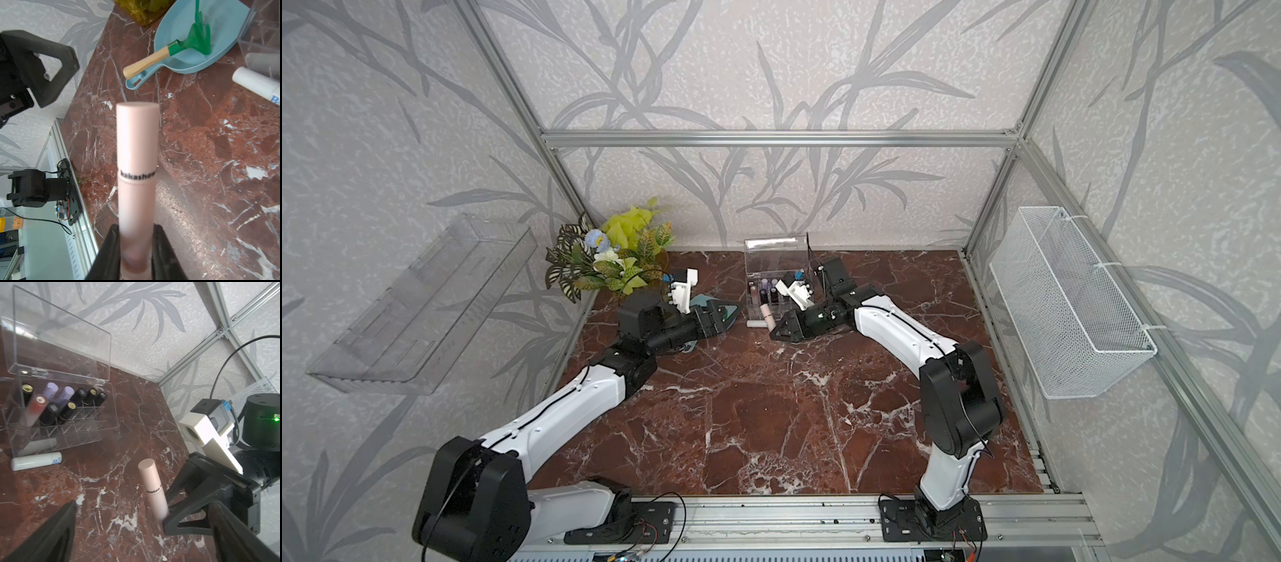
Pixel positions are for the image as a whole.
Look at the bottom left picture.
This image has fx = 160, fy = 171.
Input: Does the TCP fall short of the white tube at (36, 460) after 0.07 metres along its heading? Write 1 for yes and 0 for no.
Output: 1
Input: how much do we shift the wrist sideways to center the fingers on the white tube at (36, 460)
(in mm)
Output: Something like 170 millimetres left.
